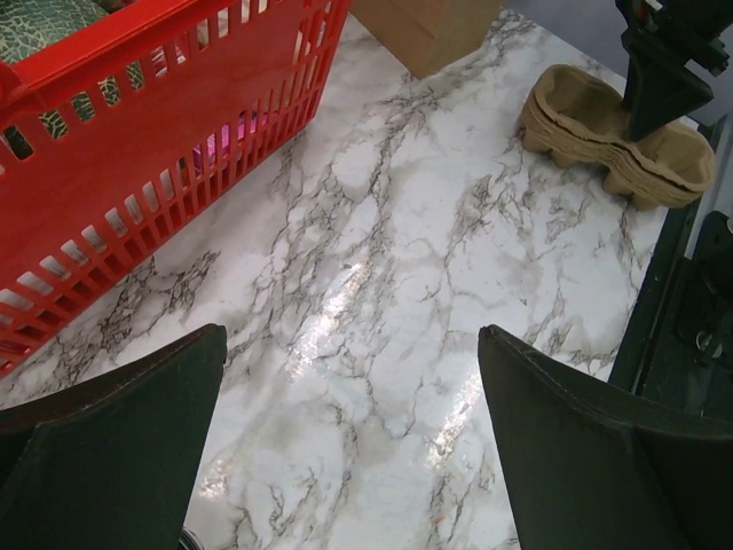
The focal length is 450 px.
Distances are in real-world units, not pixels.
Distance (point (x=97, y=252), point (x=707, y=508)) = 0.353 metres
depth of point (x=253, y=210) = 0.436 metres
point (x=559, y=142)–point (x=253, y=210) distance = 0.334 metres
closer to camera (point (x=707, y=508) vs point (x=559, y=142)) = Point (x=707, y=508)
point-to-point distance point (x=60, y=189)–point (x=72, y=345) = 0.169 metres
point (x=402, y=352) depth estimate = 0.409 metres
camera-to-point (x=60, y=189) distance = 0.242 metres
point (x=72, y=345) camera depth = 0.356 metres
